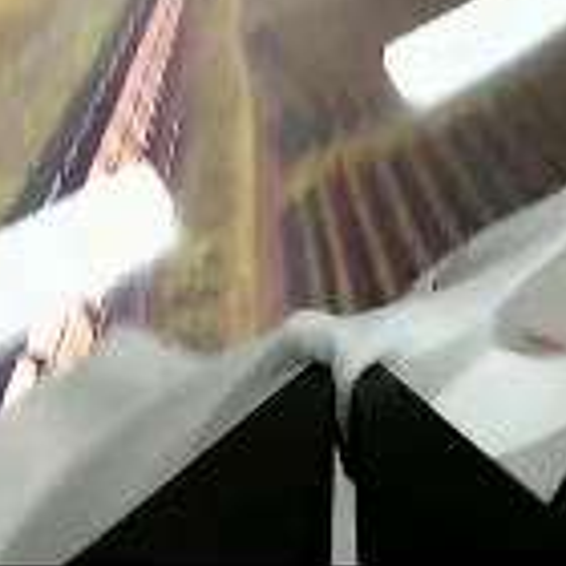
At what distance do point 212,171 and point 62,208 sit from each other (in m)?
0.111

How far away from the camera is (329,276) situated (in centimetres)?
69.5

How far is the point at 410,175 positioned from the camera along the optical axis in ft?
2.463

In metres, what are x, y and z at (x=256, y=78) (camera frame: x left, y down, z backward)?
(0.020, -0.156, -0.735)

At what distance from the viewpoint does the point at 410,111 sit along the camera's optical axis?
77.3 centimetres

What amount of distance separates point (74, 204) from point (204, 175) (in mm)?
96

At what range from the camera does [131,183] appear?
66.1 centimetres

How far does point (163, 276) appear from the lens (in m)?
0.655

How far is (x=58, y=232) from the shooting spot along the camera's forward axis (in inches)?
25.00

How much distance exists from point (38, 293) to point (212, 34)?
0.814ft

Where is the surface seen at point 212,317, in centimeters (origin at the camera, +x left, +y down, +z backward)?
(4.7, 2.3, -65.5)

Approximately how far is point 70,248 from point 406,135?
0.284 m

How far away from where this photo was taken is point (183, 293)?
2.148ft

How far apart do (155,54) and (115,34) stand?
0.032 m

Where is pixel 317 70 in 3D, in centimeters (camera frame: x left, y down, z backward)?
(-2.7, -16.7, -75.7)

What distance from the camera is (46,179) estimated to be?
2.126 ft

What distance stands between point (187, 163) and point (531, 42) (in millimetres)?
351

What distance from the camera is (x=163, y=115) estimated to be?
0.697 metres
